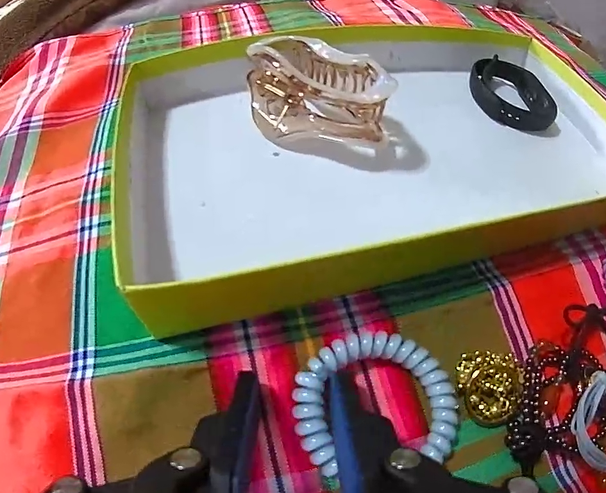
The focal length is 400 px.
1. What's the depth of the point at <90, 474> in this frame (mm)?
100 mm
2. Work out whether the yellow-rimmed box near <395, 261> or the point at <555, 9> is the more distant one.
The point at <555, 9>
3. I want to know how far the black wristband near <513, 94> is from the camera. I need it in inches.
9.2 in
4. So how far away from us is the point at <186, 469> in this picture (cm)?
7.0 cm
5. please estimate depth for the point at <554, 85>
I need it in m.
0.227 m
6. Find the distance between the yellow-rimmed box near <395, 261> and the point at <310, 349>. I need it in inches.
1.6 in
